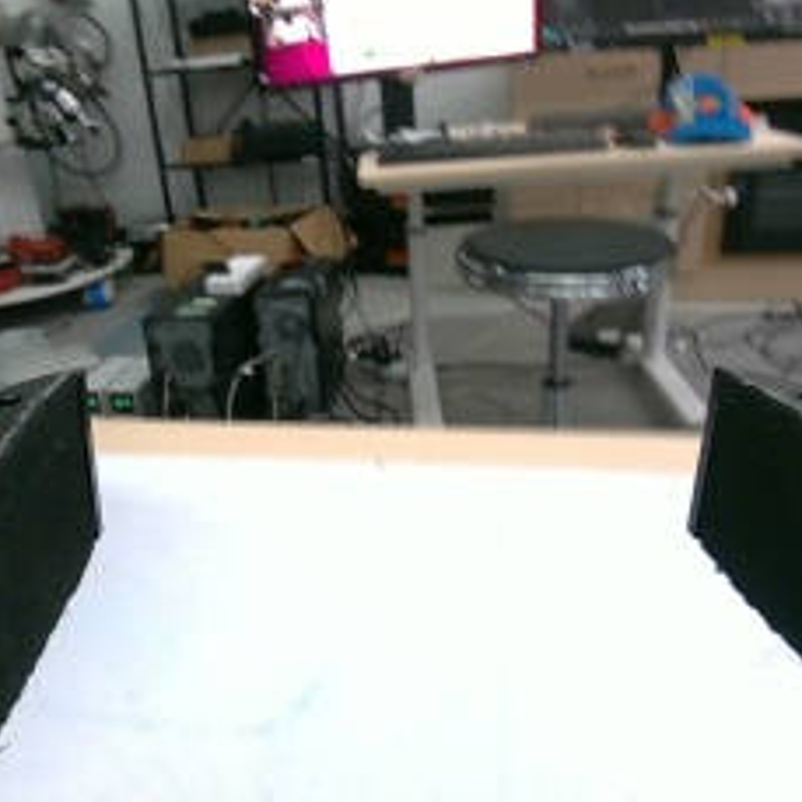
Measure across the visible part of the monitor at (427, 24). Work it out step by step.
Physical span ≈ 59.1 cm
Edges: (257, 24), (534, 24)
Apparent span = 534 - 257 = 277 px
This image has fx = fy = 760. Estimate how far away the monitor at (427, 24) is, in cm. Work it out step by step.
Depth = focal length × physical span / apparent span = 760 × 59.1 / 277 = 162.2 cm
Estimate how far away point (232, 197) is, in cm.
345.2
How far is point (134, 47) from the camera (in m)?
3.251
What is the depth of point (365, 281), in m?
3.060
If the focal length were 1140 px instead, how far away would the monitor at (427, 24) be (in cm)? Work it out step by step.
Depth = focal length × physical span / apparent span = 1140 × 59.1 / 277 = 243.2 cm
